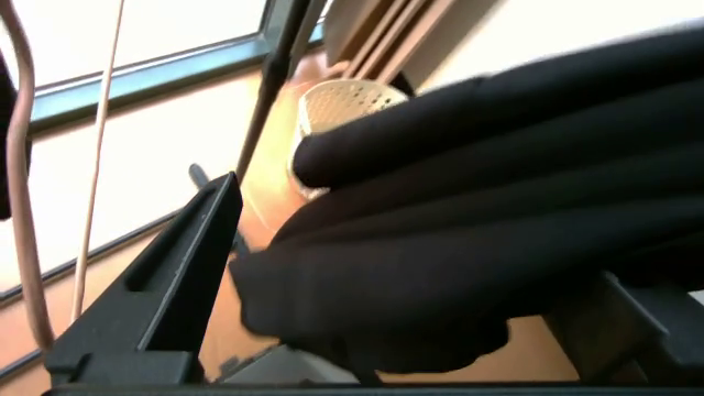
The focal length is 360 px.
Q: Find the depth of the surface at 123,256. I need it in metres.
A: 0.99 m
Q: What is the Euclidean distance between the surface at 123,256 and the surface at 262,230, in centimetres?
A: 39 cm
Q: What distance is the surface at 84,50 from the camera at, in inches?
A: 41 in
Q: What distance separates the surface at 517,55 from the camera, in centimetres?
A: 106 cm
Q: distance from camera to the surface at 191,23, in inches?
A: 45 in
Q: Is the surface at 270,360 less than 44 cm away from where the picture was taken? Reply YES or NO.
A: NO
